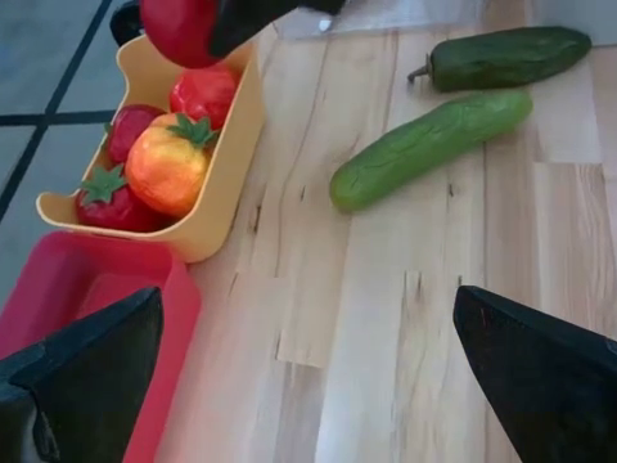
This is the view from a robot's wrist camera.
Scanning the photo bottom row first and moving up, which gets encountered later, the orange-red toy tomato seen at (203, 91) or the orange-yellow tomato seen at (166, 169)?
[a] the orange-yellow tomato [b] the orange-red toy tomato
[b]
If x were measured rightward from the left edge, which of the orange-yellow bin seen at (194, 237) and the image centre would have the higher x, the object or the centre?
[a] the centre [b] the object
[a]
